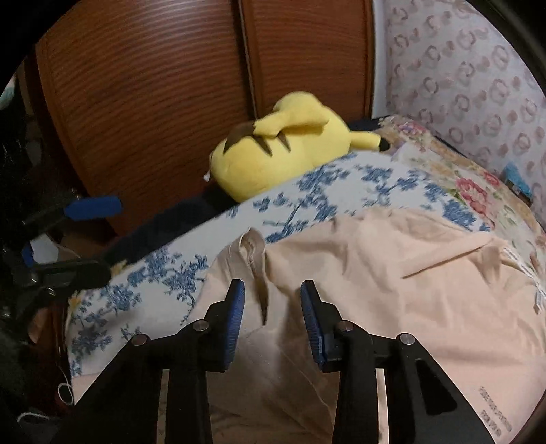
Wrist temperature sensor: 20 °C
### How far from the camera would you say the point at (344, 315) is?
10.7 centimetres.

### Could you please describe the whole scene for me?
A peach-coloured piece of clothing or cloth is spread over a bed with blue-and-white floral bedding, and dark gripper fingers reach in from the bottom of the view. A yellow plush toy lies near the dark brown headboard. There is also a patterned, light-coloured surface in the background on the right.

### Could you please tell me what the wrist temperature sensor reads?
20 °C

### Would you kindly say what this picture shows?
It shows a robot gripper close to a peach-coloured fabric item on a bed with floral bedding, with a yellow plush toy behind it.

### What depth would a depth sensor at the camera report for the point at (355, 128)?
85.3 centimetres.

### From the viewpoint of this shot, is the point at (369, 262) under 21 centimetres away?
Yes.

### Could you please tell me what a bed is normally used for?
A bed is normally used for sleeping or resting.

### camera to the peach shirt at (392, 290) distance pls
11.0 centimetres.

